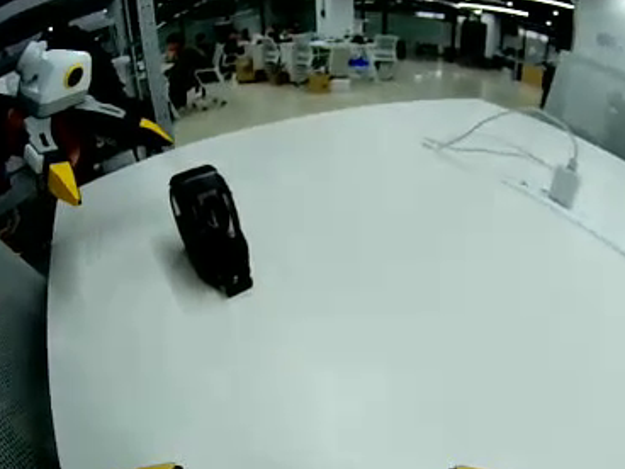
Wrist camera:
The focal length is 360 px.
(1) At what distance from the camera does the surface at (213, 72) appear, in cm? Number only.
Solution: 370.9
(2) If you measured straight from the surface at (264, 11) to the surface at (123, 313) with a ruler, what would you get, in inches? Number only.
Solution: 227.3
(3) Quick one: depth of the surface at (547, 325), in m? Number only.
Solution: 0.233
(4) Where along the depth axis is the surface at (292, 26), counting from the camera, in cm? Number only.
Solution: 490.7
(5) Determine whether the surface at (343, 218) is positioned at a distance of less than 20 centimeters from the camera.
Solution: no
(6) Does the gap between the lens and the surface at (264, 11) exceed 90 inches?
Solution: yes
